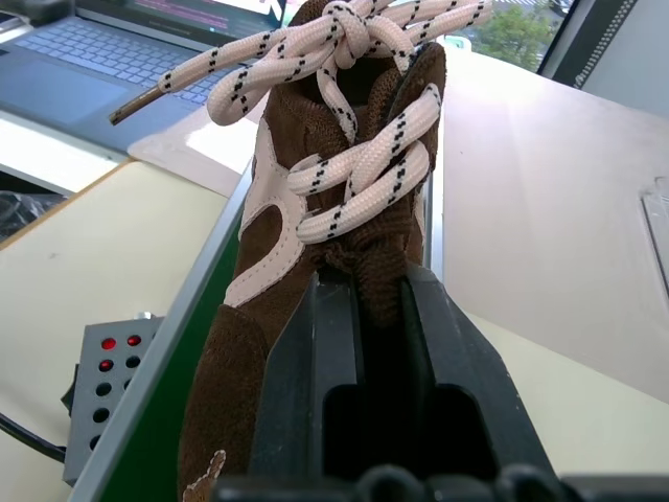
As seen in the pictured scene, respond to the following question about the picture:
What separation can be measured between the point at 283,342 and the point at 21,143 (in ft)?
1.46

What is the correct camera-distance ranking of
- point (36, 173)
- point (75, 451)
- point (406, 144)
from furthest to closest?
1. point (36, 173)
2. point (75, 451)
3. point (406, 144)

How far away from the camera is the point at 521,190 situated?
328mm

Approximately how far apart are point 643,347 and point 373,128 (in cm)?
25.1

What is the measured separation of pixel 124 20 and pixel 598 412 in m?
0.66

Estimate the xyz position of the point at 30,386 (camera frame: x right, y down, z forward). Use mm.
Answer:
(-145, 65, 194)

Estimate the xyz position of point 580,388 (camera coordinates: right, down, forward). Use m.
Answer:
(0.134, 0.075, 0.220)

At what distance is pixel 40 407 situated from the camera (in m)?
0.19

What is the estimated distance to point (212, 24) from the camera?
511mm

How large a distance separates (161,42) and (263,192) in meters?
0.54

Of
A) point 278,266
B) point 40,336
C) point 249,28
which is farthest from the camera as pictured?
point 249,28

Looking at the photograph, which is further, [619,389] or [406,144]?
[619,389]

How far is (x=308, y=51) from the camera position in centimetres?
9.3

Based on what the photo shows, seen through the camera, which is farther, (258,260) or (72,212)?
(72,212)

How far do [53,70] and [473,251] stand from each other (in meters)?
0.51

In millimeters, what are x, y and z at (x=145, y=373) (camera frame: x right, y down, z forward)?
(-59, 39, 128)

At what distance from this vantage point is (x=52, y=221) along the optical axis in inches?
10.25

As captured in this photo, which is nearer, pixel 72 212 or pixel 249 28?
pixel 72 212

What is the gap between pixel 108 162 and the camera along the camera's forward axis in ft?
1.26

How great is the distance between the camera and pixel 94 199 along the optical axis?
0.908 feet

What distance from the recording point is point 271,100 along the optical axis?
0.11 meters

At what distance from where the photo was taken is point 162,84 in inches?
4.23

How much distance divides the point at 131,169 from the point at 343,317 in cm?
28.4
